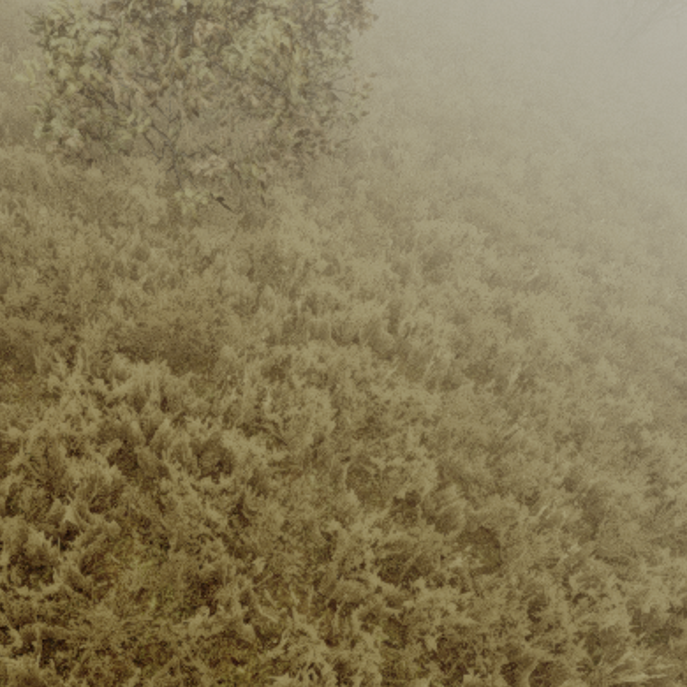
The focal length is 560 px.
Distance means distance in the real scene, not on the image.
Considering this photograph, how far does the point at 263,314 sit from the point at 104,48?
8.91 feet

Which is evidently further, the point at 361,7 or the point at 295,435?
the point at 361,7

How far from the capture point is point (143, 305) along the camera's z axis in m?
5.27

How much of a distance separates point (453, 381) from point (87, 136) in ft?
15.4

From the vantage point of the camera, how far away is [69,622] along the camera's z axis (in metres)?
3.00

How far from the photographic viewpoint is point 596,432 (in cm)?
582

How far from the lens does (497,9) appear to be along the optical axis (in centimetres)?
1878

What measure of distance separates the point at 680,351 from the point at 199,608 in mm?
7137

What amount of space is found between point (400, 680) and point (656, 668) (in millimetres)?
1826

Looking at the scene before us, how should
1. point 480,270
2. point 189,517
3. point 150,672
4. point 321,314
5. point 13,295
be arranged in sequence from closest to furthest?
point 150,672 → point 189,517 → point 13,295 → point 321,314 → point 480,270

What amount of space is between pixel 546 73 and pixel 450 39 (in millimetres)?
3320

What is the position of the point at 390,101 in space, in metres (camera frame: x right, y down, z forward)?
(0.81, -4.19, 10.77)

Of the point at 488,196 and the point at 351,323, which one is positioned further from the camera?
the point at 488,196

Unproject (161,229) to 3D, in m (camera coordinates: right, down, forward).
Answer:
(-2.04, -1.21, 6.47)

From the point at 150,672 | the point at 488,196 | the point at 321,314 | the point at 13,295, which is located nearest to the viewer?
the point at 150,672

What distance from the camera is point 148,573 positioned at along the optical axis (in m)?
3.69

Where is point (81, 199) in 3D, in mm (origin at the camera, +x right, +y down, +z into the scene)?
(-2570, -1358, 5714)

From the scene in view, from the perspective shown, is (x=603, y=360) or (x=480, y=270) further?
(x=480, y=270)

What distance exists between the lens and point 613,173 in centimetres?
1134

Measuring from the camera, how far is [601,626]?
407 cm

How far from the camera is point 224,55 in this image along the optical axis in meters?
6.26

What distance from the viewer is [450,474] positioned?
5.25 m

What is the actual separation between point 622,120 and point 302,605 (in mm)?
15015
